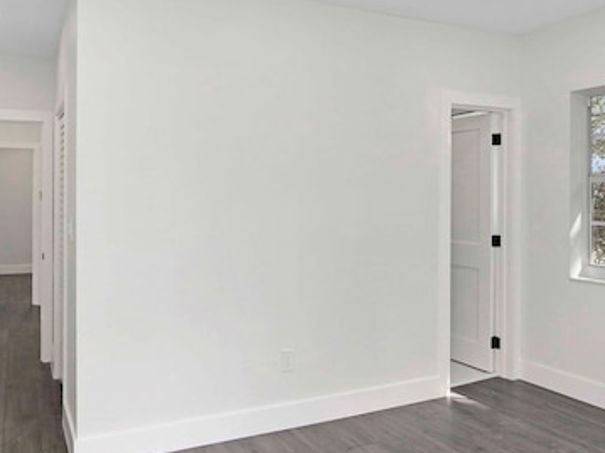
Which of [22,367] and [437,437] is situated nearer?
[437,437]

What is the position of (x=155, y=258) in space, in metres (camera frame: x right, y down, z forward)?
(-0.79, 0.17, 3.01)

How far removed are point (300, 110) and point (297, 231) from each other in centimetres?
72

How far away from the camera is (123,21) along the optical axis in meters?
2.91

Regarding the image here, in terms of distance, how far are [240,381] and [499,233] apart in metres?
2.33

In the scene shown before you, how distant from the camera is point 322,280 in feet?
11.6

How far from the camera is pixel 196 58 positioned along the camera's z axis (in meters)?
3.12

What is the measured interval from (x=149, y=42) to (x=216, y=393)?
1938mm

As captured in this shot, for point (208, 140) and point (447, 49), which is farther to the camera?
point (447, 49)

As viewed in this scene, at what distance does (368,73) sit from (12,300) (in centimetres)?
616

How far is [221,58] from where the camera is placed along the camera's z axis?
3192 millimetres

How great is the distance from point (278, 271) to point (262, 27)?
142 cm

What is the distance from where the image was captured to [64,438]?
3114 millimetres

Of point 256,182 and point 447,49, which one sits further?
point 447,49

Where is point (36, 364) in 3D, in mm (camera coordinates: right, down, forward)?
(-2238, 1161, 4636)

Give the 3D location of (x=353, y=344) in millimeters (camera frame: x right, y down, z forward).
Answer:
(314, 750, 3639)

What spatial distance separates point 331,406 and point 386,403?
1.42 ft

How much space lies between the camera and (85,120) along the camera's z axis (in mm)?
2814

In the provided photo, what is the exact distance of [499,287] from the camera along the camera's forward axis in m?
4.42

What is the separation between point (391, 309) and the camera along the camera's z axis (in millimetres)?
3792

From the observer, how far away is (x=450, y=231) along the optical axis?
172 inches
